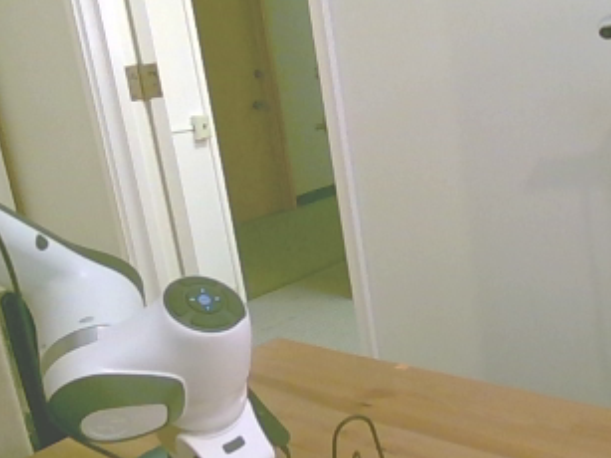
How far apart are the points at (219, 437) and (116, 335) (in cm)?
15.0
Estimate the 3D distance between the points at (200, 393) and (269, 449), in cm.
10.5
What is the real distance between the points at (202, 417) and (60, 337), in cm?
14.2
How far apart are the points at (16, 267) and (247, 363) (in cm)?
21.0
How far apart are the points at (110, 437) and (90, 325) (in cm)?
9.5
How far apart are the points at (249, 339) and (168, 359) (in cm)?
7.4
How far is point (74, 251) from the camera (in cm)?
70.0
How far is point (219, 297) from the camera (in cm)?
67.1
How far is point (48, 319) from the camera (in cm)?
67.8
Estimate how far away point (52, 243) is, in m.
0.674
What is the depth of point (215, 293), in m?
0.673
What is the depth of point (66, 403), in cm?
62.5
